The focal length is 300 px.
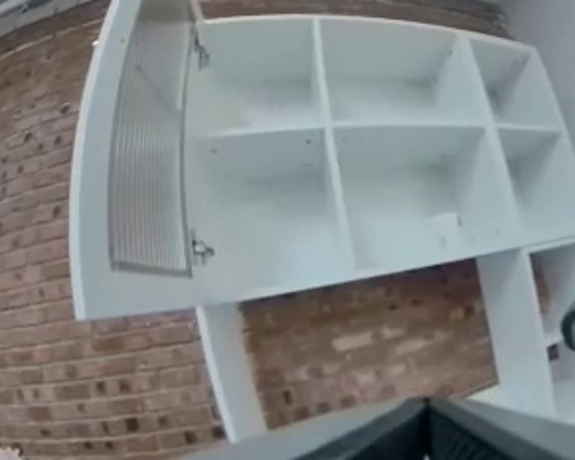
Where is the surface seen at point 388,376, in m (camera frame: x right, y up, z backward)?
(0.294, -0.472, -0.849)

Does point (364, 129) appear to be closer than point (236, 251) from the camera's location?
Yes

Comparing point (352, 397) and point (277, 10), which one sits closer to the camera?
point (352, 397)

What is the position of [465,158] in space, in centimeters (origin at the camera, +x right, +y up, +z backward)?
(51.7, 23.1, -77.9)

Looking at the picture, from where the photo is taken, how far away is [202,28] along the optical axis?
2.486ft

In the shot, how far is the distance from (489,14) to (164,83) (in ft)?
5.284

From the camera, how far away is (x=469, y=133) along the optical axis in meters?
0.704

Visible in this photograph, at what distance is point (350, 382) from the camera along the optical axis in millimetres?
856

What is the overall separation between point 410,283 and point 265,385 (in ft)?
1.841

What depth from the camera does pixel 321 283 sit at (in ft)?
1.990

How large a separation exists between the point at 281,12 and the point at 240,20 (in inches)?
20.87

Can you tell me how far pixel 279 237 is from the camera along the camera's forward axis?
2.904 ft

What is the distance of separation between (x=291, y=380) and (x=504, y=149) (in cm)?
102.0

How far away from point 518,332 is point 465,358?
10.75 inches

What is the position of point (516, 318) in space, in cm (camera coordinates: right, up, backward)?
(61.5, -25.1, -63.0)

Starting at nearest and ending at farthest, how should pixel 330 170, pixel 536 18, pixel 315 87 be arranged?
pixel 330 170 → pixel 315 87 → pixel 536 18

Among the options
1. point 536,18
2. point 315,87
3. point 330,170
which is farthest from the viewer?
point 536,18

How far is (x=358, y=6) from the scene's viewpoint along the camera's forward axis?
45.38 inches

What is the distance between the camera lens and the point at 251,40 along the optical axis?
2.705ft

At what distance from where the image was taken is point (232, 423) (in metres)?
0.572

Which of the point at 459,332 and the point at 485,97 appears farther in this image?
the point at 459,332

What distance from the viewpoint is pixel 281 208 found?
0.903m

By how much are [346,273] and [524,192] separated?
2.552ft
